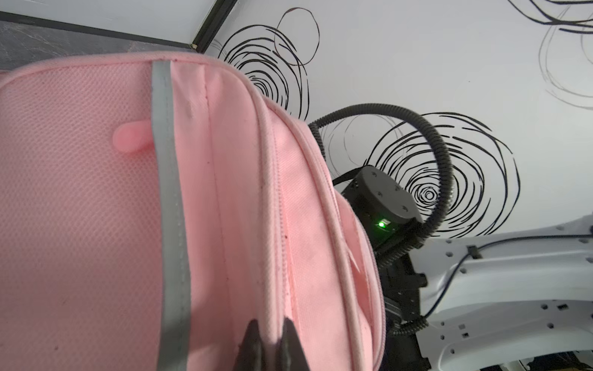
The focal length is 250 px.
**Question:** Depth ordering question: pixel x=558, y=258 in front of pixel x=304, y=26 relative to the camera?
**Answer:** Yes

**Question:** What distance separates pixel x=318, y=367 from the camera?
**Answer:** 10.7 cm

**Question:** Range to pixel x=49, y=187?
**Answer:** 11.4 cm

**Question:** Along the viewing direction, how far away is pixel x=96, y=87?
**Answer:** 13.7 cm

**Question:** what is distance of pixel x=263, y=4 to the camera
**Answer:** 62.9 cm

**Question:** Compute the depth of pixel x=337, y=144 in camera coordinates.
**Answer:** 67.4 cm

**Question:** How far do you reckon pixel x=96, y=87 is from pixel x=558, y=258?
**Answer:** 38.0 cm

